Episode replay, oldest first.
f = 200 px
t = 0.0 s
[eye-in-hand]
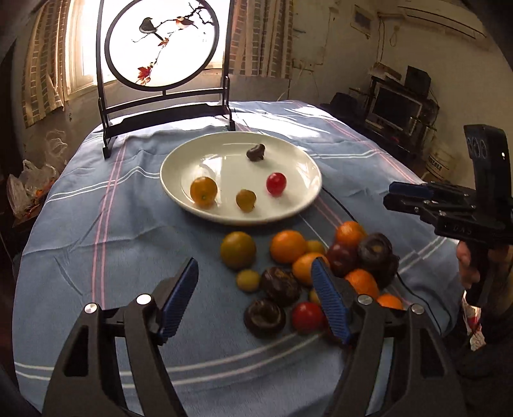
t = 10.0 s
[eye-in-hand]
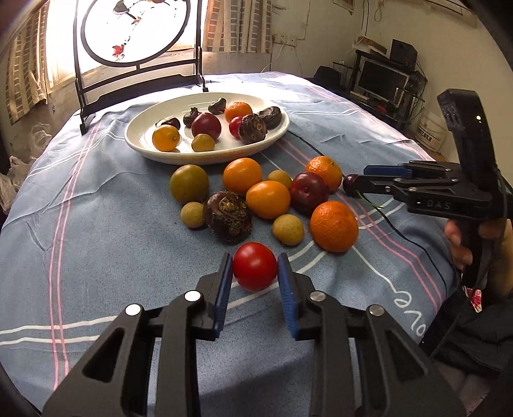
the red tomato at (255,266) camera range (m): 0.111
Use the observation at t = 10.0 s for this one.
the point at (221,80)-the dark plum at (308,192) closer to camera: dark plum at (308,192)
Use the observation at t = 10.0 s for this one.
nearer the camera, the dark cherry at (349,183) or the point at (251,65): dark cherry at (349,183)
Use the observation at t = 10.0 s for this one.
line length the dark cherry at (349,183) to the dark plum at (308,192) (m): 0.064
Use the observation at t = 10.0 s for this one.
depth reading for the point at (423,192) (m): 0.108
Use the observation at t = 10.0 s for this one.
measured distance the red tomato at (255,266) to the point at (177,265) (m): 0.069
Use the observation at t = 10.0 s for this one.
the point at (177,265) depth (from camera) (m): 0.143
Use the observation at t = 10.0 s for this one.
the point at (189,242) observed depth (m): 0.157
